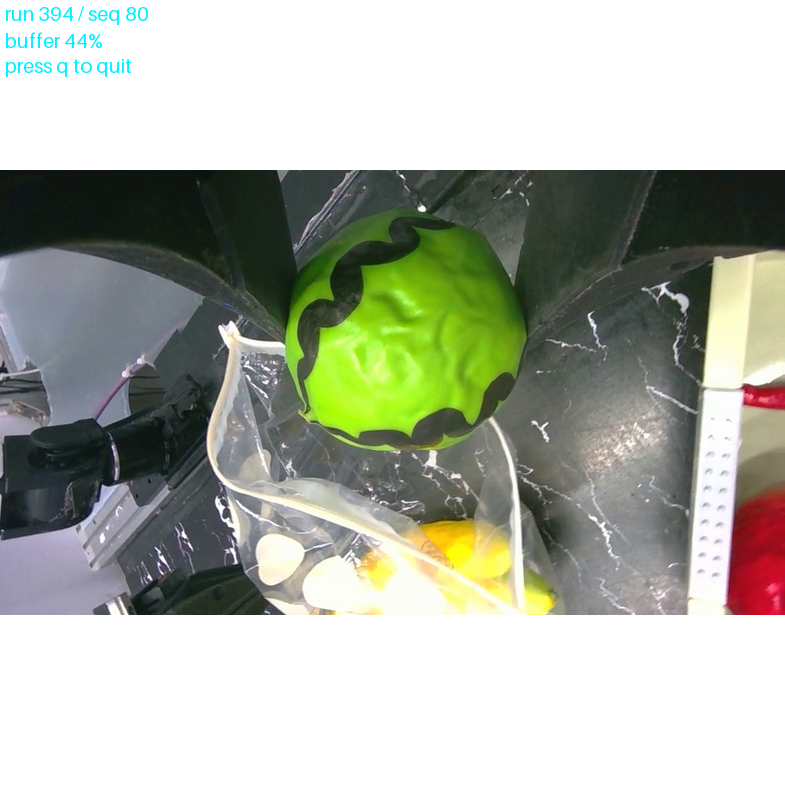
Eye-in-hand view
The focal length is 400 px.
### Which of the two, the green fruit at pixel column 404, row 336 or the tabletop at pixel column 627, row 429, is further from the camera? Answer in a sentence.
Of the green fruit at pixel column 404, row 336 and the tabletop at pixel column 627, row 429, the one with the larger depth is the tabletop.

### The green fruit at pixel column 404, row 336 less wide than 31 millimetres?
no

